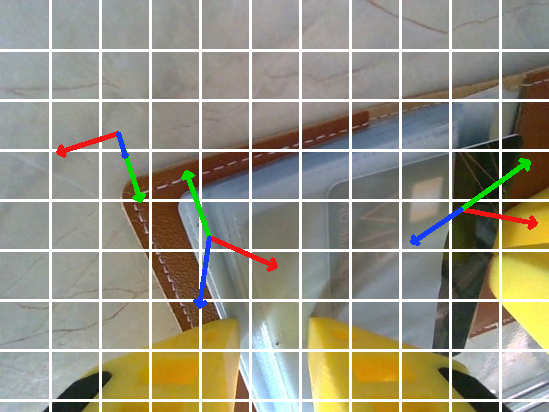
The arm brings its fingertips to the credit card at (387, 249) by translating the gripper 29 millimeters right, 25 millimeters up and 5 millimeters forward.
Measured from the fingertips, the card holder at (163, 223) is 44 millimeters away.
